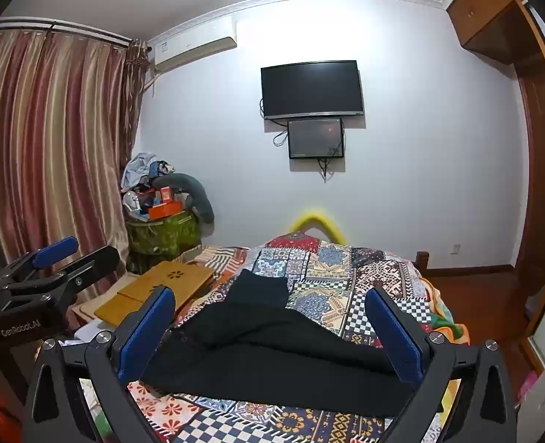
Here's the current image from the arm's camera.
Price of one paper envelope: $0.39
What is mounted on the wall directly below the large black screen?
A smaller dark screen or panel is mounted directly below it.
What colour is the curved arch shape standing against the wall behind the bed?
The curved arch shape is yellow.
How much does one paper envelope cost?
$0.39
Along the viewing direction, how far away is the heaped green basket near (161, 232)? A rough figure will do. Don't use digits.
One hundred sixty-two centimetres
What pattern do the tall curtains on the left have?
Vertical stripes
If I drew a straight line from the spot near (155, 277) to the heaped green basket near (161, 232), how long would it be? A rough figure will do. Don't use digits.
Seventy-six centimetres
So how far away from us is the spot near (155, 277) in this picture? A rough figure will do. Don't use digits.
Ninety-five centimetres
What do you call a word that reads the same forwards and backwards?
A palindrome
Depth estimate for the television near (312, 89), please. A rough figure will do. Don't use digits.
One hundred forty-three centimetres
